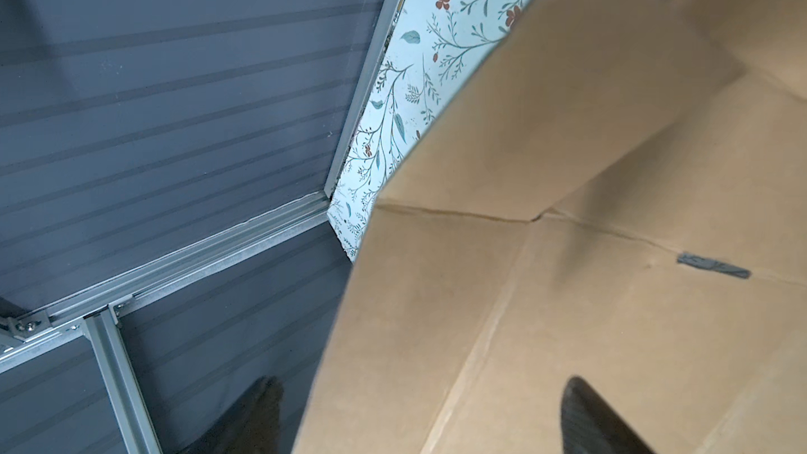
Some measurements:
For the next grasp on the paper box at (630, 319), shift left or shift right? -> right
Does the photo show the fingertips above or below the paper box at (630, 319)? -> below
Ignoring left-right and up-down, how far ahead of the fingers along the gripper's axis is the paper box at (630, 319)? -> ~4.0 cm
